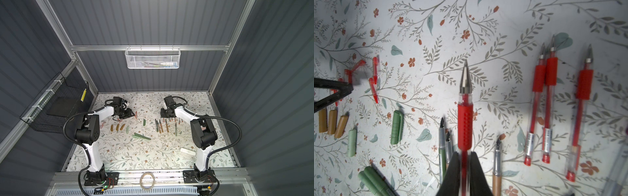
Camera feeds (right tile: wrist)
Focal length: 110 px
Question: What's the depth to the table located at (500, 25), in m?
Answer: roughly 0.150 metres

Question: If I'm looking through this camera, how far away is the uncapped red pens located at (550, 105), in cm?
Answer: roughly 12.7 centimetres

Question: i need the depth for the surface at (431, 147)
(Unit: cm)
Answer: roughly 18.7 centimetres

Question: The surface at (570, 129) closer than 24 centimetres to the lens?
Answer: yes

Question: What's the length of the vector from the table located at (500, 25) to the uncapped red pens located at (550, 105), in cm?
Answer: roughly 11.3 centimetres

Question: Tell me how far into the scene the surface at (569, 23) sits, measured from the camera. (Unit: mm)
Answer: roughly 125 millimetres

